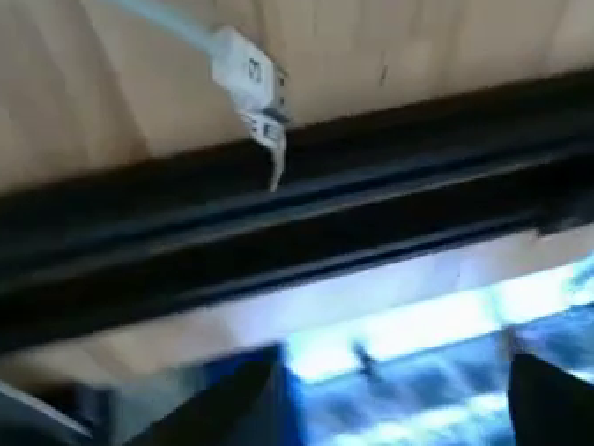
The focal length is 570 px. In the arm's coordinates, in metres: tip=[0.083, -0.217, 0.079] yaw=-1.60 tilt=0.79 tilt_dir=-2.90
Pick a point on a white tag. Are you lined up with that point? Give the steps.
White tag: at (245, 69)
Spot straight below the gripper: (286, 32)
Gap right in the picture ≈ -0.013 m
Gap up in the picture ≈ -0.001 m
Picture right, in the arm's axes = (cos(yaw), sin(yaw)) = (cos(-1.60), sin(-1.60)) = (-0.029, -1.000)
Picture up, in the arm's axes = (-sin(yaw), cos(yaw)) = (1.000, -0.029)
Move = gap right · picture right + gap up · picture up = -0.013 · (-0.029, -1.000) + (-0.001) · (1.000, -0.029) = (-0.001, 0.013) m
New position = tip + move = (0.083, -0.217) + (-0.001, 0.013) = (0.082, -0.204) m
Length of the move = √((-0.001)² + 0.013²) = 0.013 m
Lined up (within 0.02 m)? 0.013 < 0.02, so yes
